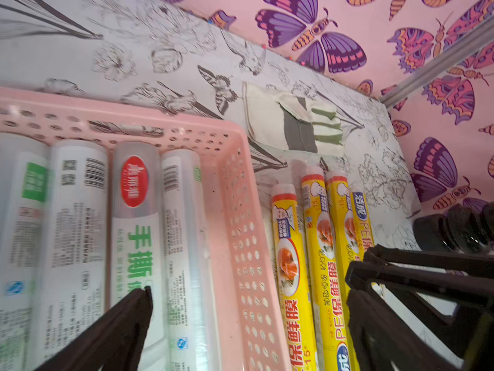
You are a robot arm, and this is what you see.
1. Could you work out how far sideways the hand has to go to line up with the pink basket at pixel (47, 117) (centimeters)?
Left by 17.4 centimetres.
2. In image space from the wrist cam, does the gripper go up or down toward the pink basket?
Up.
3. So how far away from us is the pink basket in this picture (centimeters)?
17.9 centimetres.
